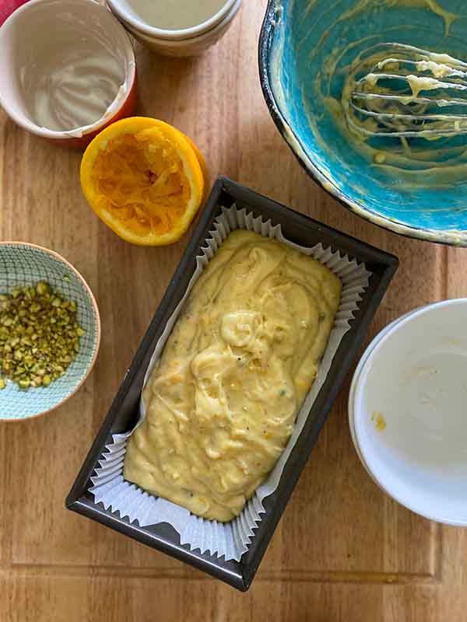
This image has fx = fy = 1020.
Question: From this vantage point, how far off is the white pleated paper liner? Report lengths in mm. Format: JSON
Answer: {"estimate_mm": 657}

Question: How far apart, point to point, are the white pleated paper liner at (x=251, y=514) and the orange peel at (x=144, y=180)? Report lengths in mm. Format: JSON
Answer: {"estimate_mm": 229}

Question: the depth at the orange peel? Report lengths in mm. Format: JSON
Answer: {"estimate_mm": 676}

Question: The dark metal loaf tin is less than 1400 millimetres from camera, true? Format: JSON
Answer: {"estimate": true}

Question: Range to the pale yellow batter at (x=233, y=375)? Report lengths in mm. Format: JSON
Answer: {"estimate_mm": 654}

